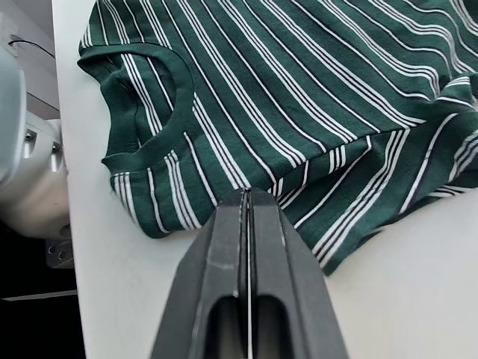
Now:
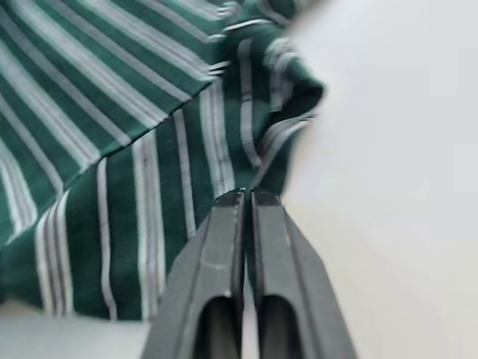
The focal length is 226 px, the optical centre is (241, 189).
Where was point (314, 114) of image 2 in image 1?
out of view
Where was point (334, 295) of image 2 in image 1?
on the gripper
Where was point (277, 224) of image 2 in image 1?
on the gripper
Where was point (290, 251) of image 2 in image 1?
on the gripper
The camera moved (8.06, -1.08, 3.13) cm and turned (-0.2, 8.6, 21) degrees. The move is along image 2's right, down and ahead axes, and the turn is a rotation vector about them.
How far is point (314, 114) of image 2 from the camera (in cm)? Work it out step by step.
Same point in image 1: out of view, so can't triangulate
Depth: about 12.1 cm
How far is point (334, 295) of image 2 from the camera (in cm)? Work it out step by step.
Same point in image 1: it moves with the camera, so can't triangulate
Depth: about 5.6 cm
